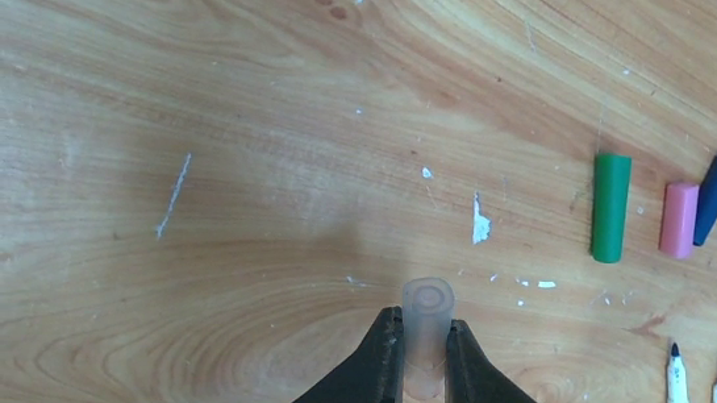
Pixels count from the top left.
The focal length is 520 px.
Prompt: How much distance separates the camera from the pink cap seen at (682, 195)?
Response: 8.2 inches

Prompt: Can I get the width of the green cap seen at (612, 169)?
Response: 0.4 inches

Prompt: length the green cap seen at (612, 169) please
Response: 1.6 inches

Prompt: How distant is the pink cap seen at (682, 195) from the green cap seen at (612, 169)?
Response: 1.7 inches

